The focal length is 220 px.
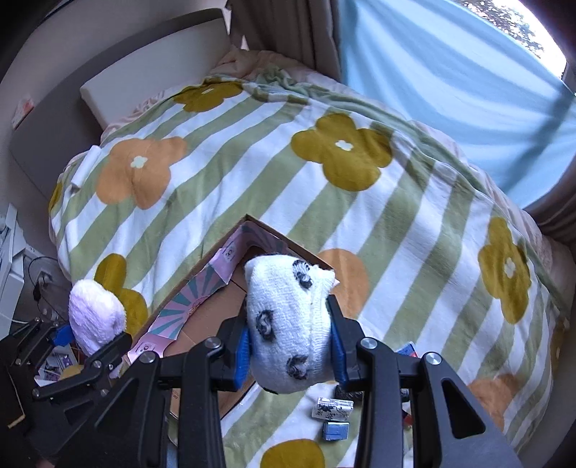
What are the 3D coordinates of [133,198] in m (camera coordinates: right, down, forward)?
(-0.380, -0.116, 0.435)

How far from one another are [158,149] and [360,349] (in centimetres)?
65.1

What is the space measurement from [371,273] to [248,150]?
40.3 centimetres

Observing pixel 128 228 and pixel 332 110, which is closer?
pixel 128 228

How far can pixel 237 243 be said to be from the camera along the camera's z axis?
0.368 m

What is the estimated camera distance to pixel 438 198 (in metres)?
0.461

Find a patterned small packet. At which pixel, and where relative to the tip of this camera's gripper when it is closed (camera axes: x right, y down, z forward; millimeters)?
(332, 409), offset (72, 232, 153)

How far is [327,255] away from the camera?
0.427 metres

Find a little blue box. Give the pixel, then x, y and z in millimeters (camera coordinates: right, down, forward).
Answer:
(334, 430), at (78, 311, 267)

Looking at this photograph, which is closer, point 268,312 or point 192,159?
point 268,312

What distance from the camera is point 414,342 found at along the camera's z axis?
1.161 ft

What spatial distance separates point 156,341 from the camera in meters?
0.297

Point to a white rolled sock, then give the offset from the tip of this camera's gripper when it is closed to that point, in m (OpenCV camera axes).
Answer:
(288, 324), offset (-0.001, -0.006, -0.047)

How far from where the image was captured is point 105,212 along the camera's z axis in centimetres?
40.1

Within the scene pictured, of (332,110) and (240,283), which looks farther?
(332,110)

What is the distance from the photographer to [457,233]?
0.417 m

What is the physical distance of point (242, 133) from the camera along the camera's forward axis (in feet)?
1.778

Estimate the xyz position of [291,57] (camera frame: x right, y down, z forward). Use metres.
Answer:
(0.013, -0.810, 0.689)

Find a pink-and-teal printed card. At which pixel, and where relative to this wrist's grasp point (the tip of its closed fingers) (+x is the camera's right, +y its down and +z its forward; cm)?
(187, 306), offset (-17.2, 6.7, 20.7)

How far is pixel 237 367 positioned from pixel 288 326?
26 mm

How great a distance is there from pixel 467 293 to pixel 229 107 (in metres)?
0.855
